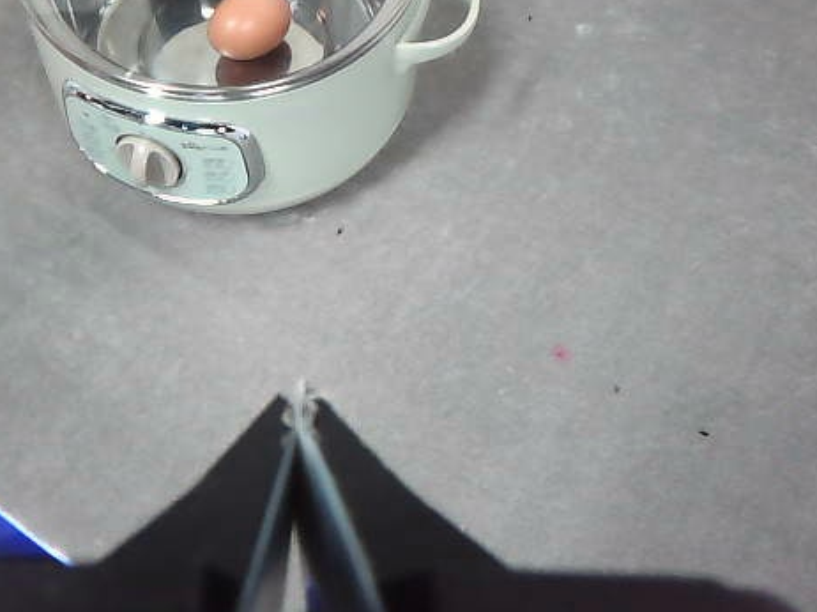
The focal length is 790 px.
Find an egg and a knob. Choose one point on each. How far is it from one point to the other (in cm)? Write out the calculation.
Egg: at (250, 22), depth: about 50.8 cm
Knob: at (152, 165), depth: about 44.6 cm
Difference across the image: about 11.1 cm
Depth difference = 50.8 - 44.6 = 6.2 cm
Total distance = sqrt(difference across the image^2 + depth difference^2) = sqrt(11.1^2 + 6.2^2) = 12.7 cm
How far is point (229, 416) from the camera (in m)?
0.472
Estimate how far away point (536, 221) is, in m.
0.529
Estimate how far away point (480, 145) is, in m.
0.557
